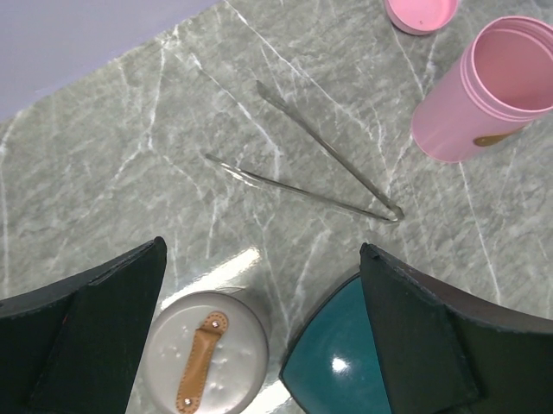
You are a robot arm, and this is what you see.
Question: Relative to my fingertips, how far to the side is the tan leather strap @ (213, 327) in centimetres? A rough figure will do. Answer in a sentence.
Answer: Relative to the jaws, the side-to-side position of the tan leather strap @ (213, 327) is 4 centimetres to the left.

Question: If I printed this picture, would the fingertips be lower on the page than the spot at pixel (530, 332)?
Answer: No.

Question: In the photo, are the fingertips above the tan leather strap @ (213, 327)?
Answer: Yes.

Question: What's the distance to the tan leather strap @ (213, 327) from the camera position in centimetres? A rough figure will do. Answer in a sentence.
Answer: The camera is separated from the tan leather strap @ (213, 327) by 28 centimetres.

